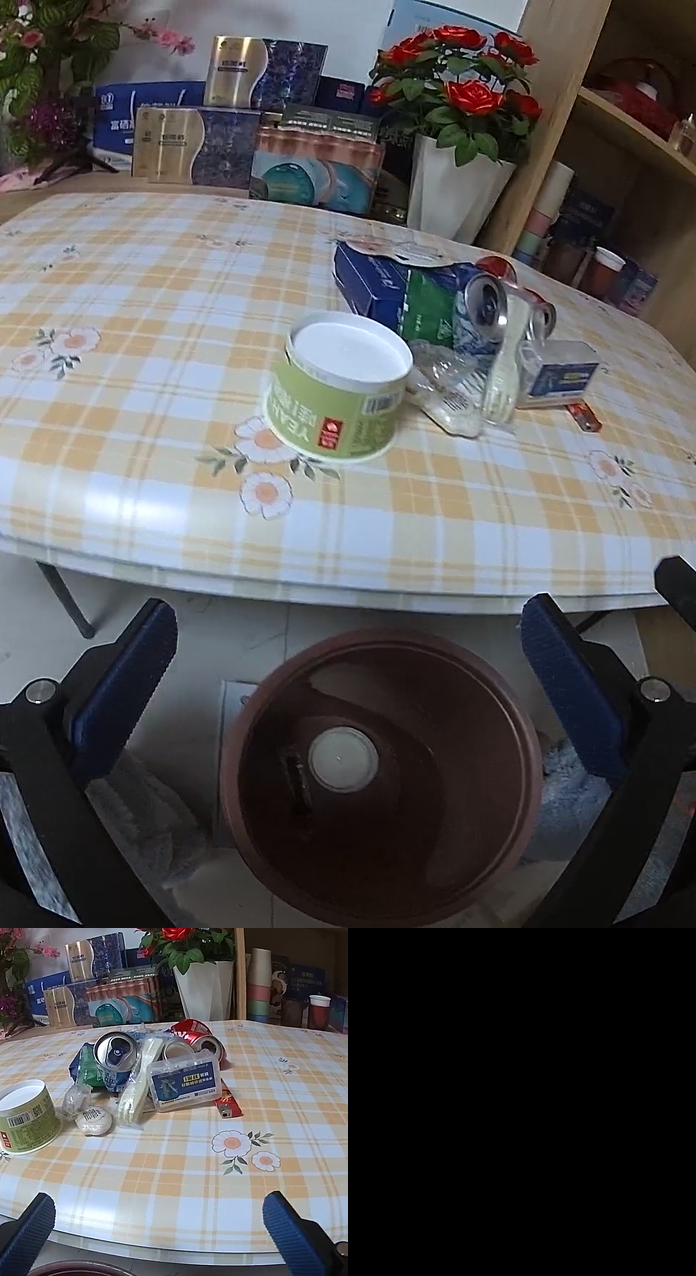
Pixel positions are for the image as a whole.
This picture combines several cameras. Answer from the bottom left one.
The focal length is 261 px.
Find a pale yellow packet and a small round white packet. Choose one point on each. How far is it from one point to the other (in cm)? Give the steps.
Pale yellow packet: pixel (136, 1095), depth ≈ 28.0 cm
Small round white packet: pixel (95, 1120), depth ≈ 27.0 cm
Gap in the image plane ≈ 5.1 cm
Depth gap = 28.0 − 27.0 = 1.0 cm
Distance = √(gap in the image plane² + depth gap²) = √(5.1² + 1.0²) = 5.2 cm
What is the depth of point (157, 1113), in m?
0.295
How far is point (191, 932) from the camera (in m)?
0.480
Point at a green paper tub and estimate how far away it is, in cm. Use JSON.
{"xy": [24, 1117], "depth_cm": 24.0}
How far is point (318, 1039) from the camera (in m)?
0.506
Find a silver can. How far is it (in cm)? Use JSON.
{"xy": [116, 1052], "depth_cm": 28.9}
